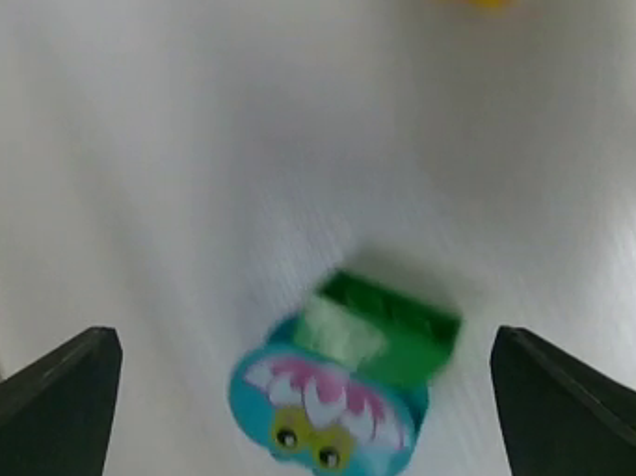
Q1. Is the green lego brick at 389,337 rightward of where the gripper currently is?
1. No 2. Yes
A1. 2. Yes

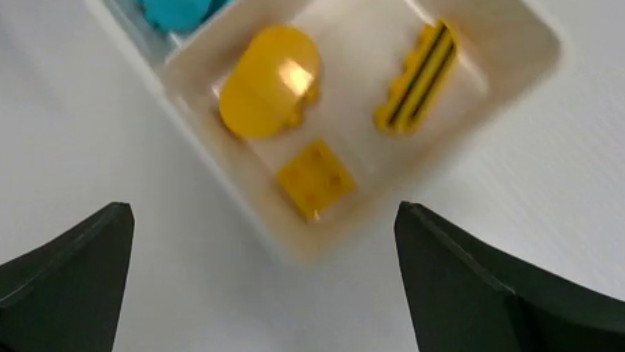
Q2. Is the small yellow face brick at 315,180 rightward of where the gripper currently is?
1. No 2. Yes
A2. 2. Yes

